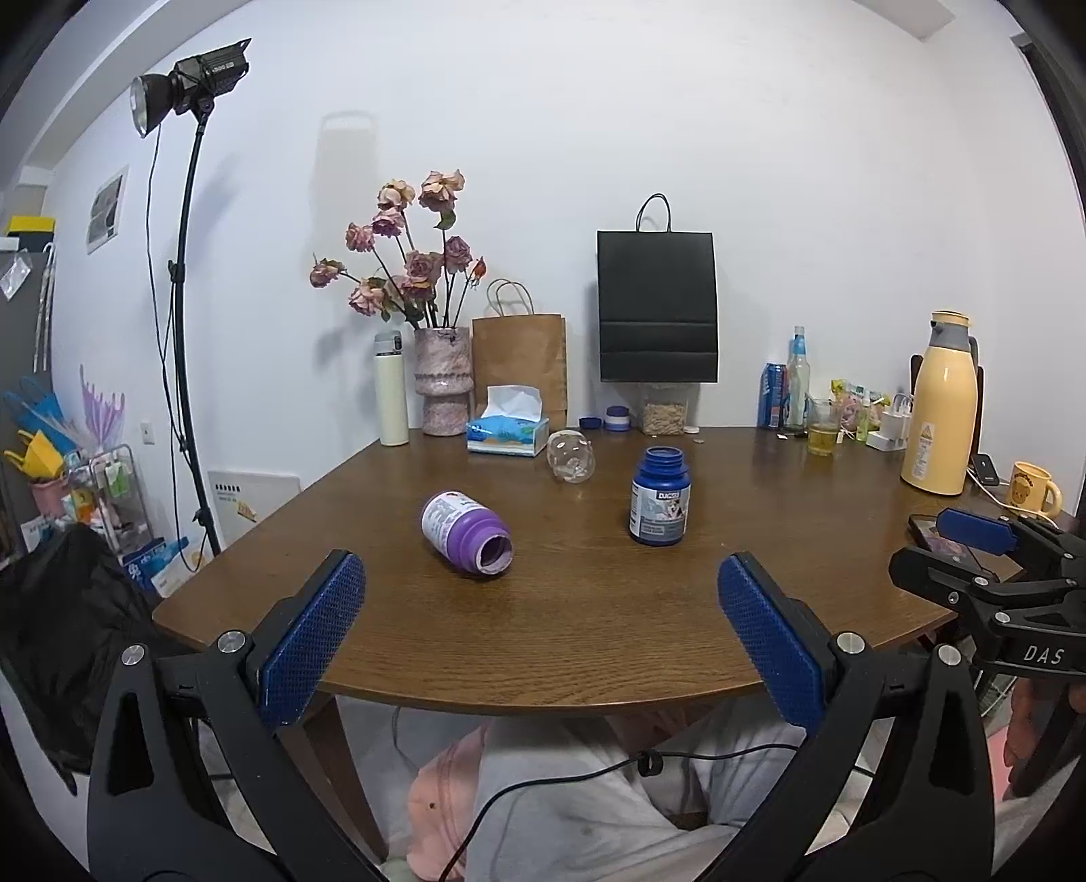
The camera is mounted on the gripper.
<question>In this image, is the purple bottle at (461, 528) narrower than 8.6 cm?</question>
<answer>Yes</answer>
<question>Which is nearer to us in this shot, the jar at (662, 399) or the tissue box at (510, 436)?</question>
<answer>The nearer one is the tissue box.</answer>
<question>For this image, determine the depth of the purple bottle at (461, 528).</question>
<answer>Estimated at 35.7 cm.</answer>
